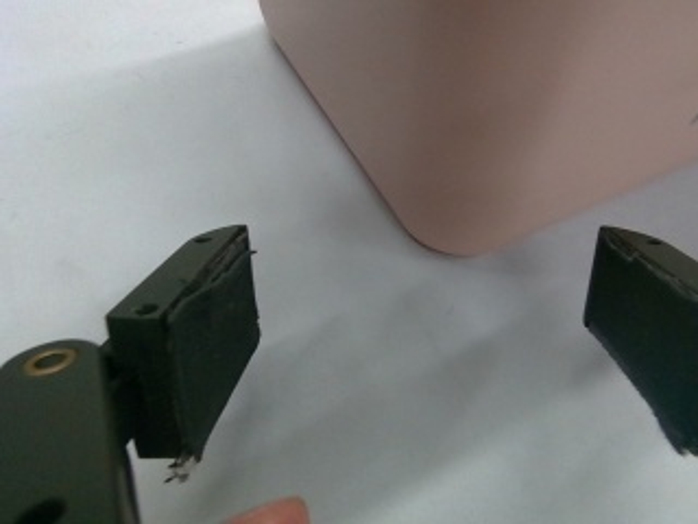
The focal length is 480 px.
[request] Distance of the point at (435, 193) from the lens? In centimeters, please.
[reply] About 11.9 cm
[request] The box @ (498, 121) closer than 21 cm to the lens? Return a boolean.
[reply] True
[request] What distance separates the point at (164, 435) from the camera? In centimeters, please.
[reply] About 7.5 cm
[request] Can you tell if the point at (289, 66) is closer to the camera than the point at (474, 363)? Return a boolean.
[reply] False
[request] Which object, the point at (467, 326) or the point at (640, 112), has more distance to the camera?
[reply] The point at (467, 326)
[request] Let me know the depth of the point at (282, 86). In centimeters, please.
[reply] About 18.1 cm
[request] Any idea how far the point at (474, 363) is from the point at (467, 326)? In centimeters, please.
[reply] About 1.0 cm
